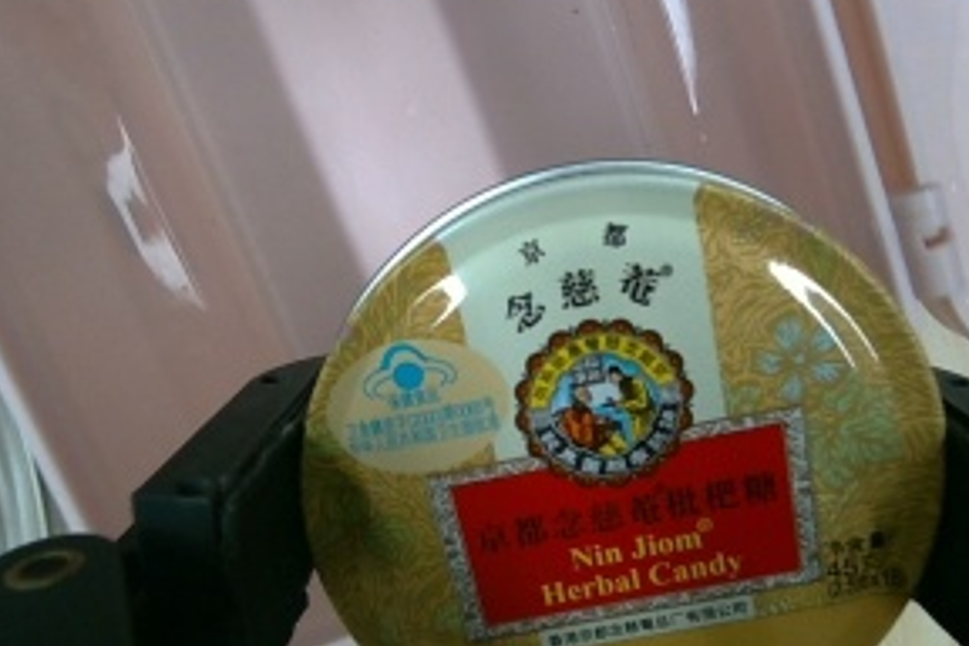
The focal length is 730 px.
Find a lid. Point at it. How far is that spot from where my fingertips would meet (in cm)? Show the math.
Where the fingertips would meet: at (595, 395), depth ≈ 11.2 cm
Lid: at (624, 428), depth ≈ 6.8 cm
Ahead = object depth − fingertip depth = 6.8 − 11.2 = -4.4 cm
Right of the fingertips ≈ -0.1 cm
Down from the fingertips ≈ 0.1 cm
Total distance = √(ahead² + right² + down²) = √((-4.4)² + (-0.1)² + 0.1²) = 4.4 cm
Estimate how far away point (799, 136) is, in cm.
24.7
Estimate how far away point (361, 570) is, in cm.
7.3
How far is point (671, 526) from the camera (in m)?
0.071
